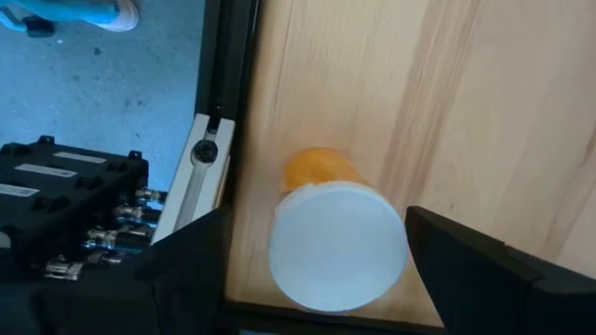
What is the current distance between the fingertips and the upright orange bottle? About 1.7 centimeters straight-line.
